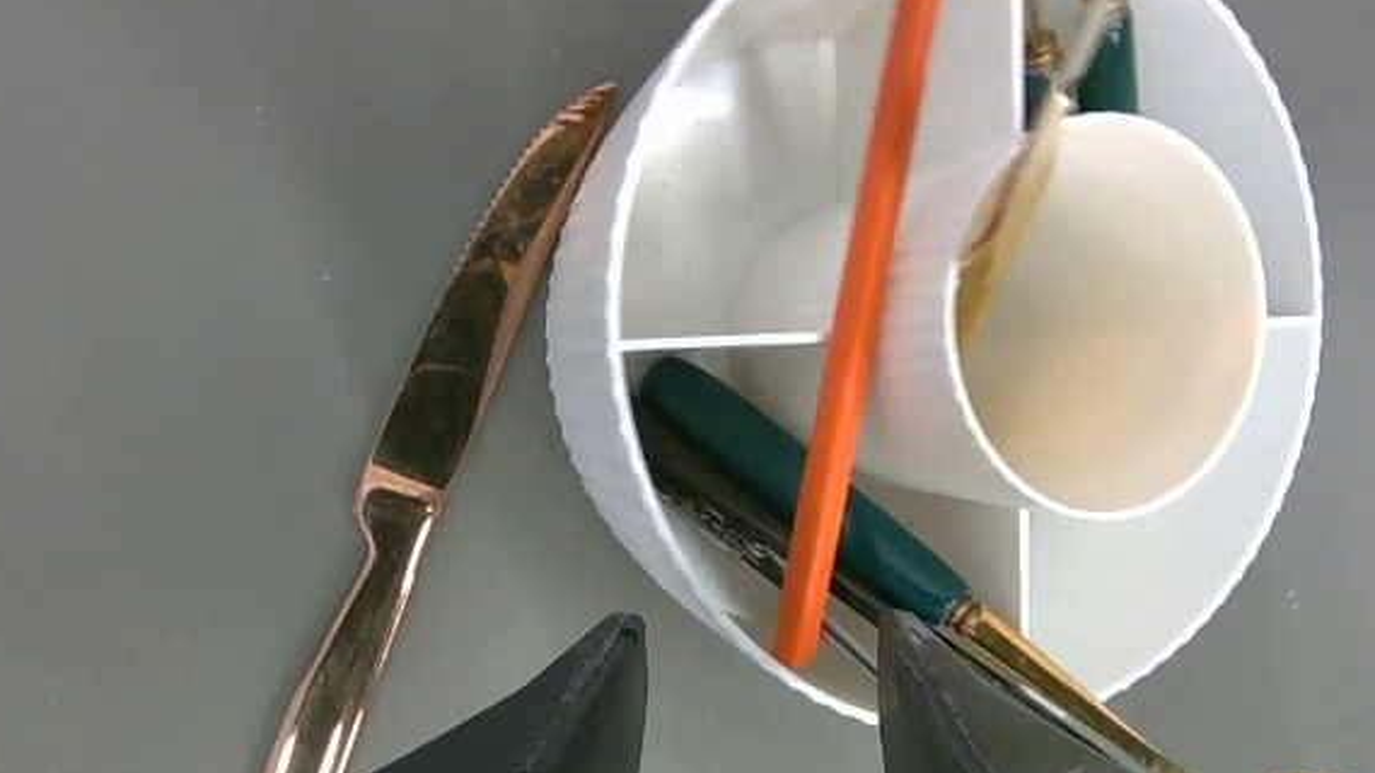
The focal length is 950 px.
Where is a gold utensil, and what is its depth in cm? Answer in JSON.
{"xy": [479, 317], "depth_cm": 22.4}
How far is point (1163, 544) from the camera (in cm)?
20.3
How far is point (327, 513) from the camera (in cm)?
21.9
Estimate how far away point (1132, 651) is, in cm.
19.2
